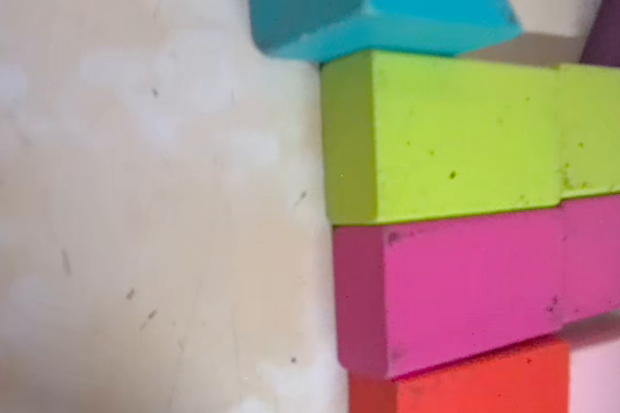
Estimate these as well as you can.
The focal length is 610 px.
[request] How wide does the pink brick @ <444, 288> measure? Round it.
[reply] 3 centimeters
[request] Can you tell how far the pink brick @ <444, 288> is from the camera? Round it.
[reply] 12 centimeters
